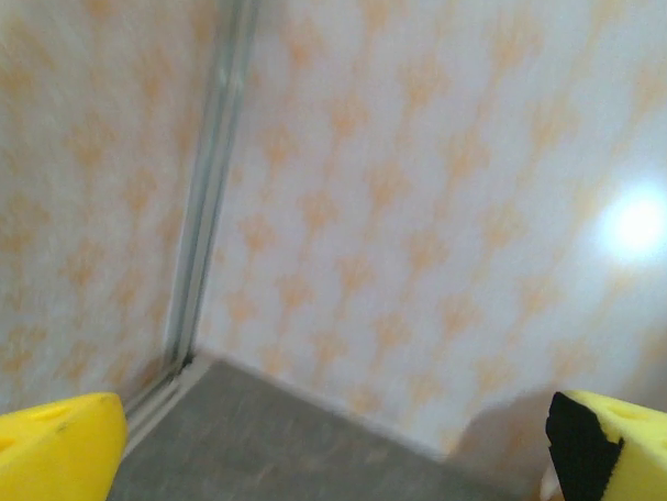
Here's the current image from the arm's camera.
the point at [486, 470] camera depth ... 60.8 cm.
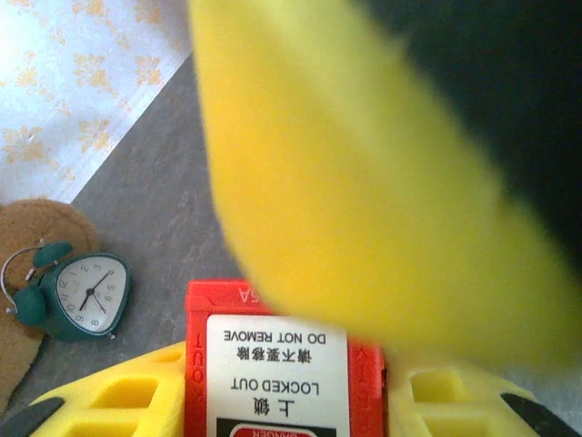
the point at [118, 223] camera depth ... 46.9 cm.
